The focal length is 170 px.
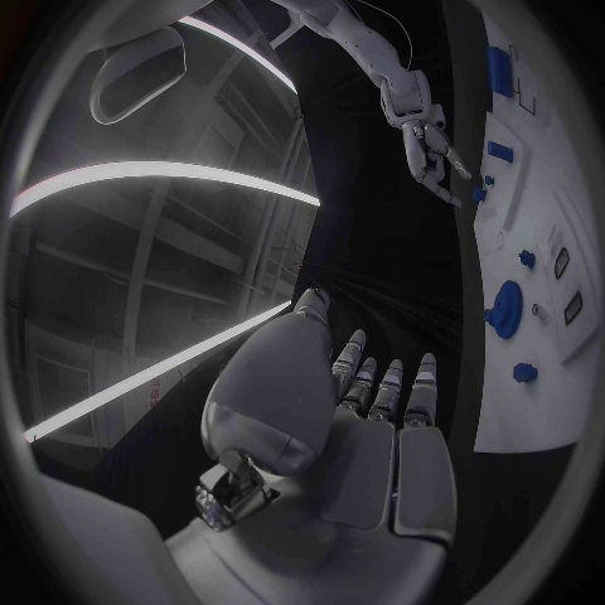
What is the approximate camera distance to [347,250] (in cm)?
139.3

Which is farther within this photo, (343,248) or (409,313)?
(343,248)

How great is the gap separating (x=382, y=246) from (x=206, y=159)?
7.363 feet

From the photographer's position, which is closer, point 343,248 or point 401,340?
point 401,340

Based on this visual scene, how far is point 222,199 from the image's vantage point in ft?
6.975

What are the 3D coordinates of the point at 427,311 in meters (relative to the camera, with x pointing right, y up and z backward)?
(0.756, -0.047, -0.903)

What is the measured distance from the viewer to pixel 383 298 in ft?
3.566

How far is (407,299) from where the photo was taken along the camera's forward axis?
101.0cm

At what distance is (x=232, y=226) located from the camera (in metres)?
2.338

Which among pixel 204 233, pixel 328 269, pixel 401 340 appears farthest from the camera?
pixel 204 233

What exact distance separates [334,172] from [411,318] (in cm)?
109.0

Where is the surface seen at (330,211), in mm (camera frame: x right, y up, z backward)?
(235, 680, -1503)

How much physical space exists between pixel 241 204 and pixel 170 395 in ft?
7.562

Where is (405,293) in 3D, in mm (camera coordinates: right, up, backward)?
(676, 51, -1050)

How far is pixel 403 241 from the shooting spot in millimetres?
1095

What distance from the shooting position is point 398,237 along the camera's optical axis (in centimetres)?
111.9

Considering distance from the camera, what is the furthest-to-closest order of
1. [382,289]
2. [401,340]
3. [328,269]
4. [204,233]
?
[204,233]
[328,269]
[382,289]
[401,340]

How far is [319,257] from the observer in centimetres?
155.0

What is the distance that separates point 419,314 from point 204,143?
269.5 cm

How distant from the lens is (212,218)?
208.4 cm

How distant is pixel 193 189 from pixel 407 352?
2587 mm

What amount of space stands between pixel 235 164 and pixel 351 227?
190.7cm

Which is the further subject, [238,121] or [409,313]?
[238,121]
